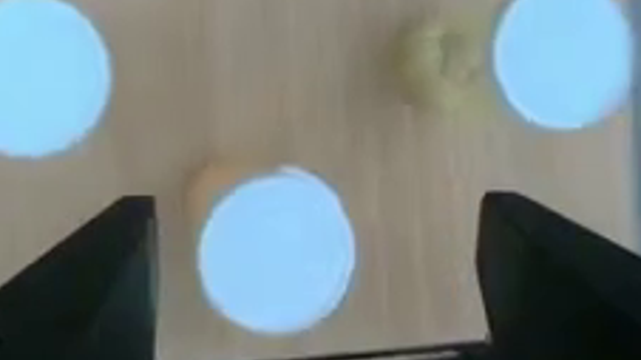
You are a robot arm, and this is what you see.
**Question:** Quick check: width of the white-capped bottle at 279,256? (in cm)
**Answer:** 2.7

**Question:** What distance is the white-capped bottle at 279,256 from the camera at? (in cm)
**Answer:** 15.4

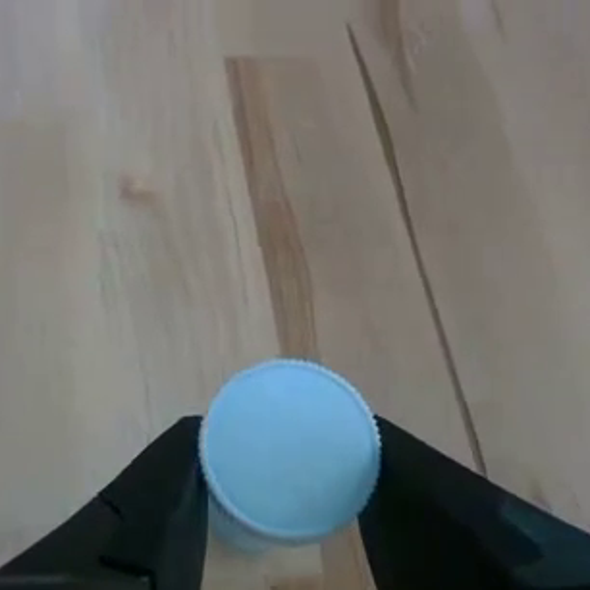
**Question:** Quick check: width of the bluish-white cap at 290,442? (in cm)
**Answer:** 2.7

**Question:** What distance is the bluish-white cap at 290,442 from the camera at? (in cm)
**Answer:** 8.8

